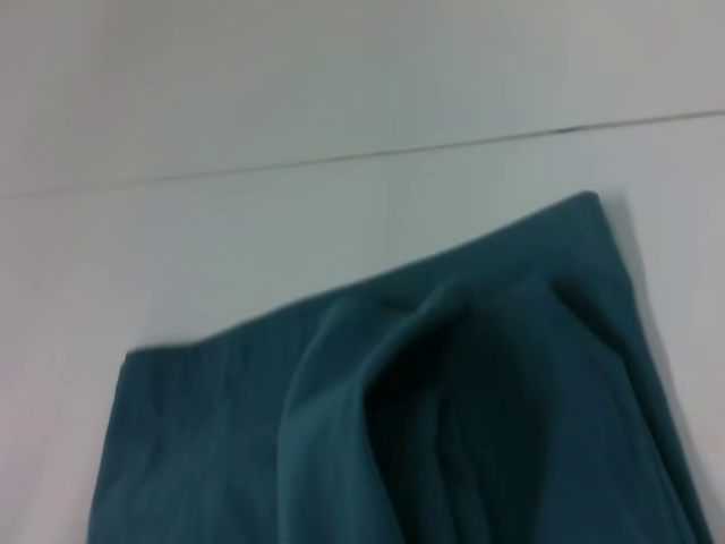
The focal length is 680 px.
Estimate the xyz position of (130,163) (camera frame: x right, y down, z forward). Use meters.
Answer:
(-0.186, -0.087, 0.539)

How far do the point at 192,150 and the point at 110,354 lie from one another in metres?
0.159

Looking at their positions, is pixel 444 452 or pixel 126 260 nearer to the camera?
pixel 444 452

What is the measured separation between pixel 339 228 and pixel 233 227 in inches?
3.31

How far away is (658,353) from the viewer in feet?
0.923

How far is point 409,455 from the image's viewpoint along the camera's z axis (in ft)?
0.857

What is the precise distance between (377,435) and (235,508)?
0.316 ft

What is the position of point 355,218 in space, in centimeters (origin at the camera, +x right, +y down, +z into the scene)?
(-0.8, -3.3, 39.7)

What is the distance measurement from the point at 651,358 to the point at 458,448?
0.087 meters

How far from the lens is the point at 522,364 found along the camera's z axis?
0.284 m

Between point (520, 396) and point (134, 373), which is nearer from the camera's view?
point (520, 396)

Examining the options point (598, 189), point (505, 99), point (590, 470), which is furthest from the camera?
point (505, 99)

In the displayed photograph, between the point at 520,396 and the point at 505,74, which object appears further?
the point at 505,74

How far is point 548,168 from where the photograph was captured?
0.347m

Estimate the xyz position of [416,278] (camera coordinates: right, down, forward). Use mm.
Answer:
(24, 2, 353)

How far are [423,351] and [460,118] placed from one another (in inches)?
6.20

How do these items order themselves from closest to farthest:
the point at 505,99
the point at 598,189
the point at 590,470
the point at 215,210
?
1. the point at 590,470
2. the point at 598,189
3. the point at 505,99
4. the point at 215,210

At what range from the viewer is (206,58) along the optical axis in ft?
1.813

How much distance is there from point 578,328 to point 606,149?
10.3cm

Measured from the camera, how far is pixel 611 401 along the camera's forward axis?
0.266 m

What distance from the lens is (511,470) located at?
26.8cm

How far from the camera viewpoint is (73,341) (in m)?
0.473

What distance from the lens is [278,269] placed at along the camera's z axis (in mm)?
408
